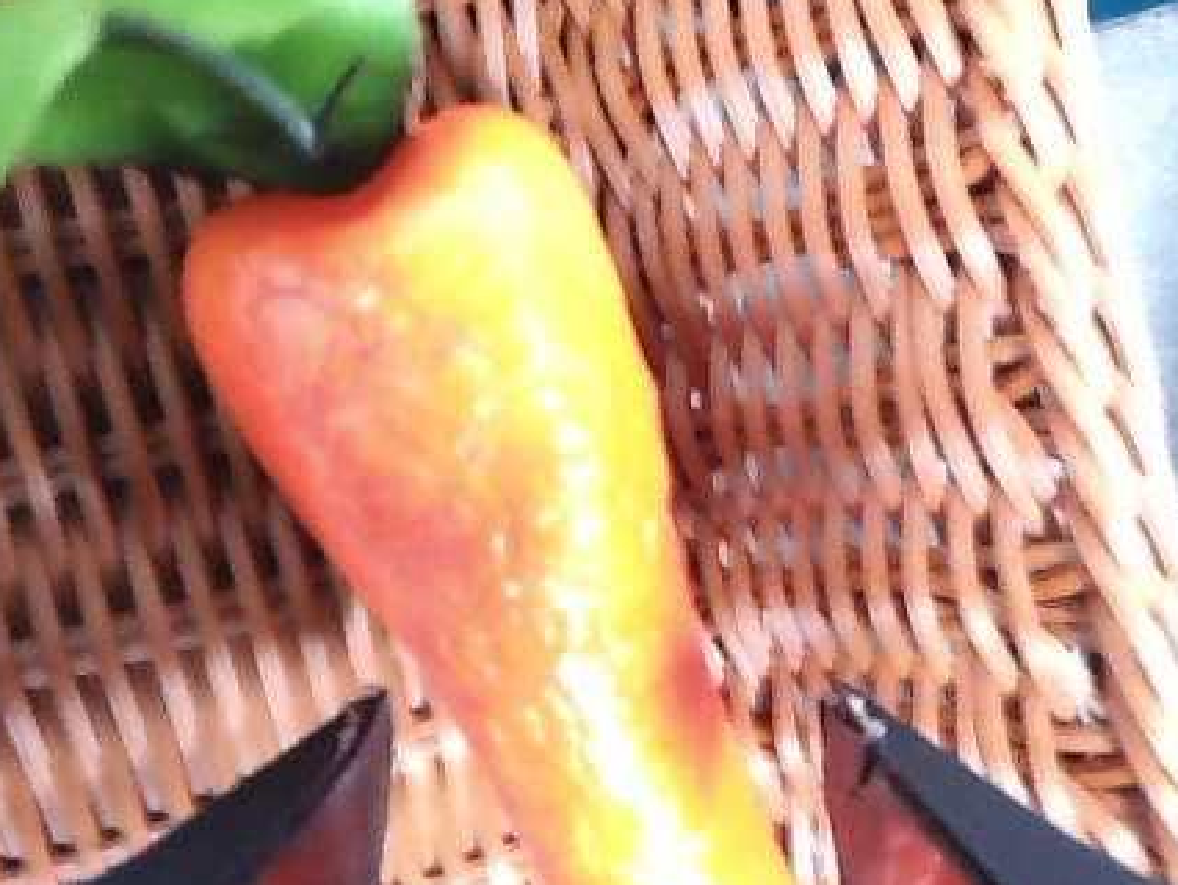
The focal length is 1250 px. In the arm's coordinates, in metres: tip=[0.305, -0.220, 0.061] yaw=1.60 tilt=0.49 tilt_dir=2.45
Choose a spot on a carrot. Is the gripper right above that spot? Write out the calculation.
Carrot: at (493, 560)
Spot straight below the gripper: (501, 700)
Offset right in the image ≈ -0.011 m
Offset up in the image ≈ 0.021 m
Image right, in the arm's axes = (cos(yaw), sin(yaw)) = (cos(1.60), sin(1.60)) = (-0.029, 1.000)
Image up, in the arm's axes = (-sin(yaw), cos(yaw)) = (-1.000, -0.029)
Move = offset right · image right + offset up · image up = -0.011 · (-0.029, 1.000) + 0.021 · (-1.000, -0.029) = (-0.021, -0.012) m
Target = tip + move = (0.305, -0.220) + (-0.021, -0.012) = (0.284, -0.232) m
Length of the move = √((-0.021)² + (-0.012)²) = 0.024 m
Lined up (within 0.02 m)? 0.024 ≥ 0.02, so no
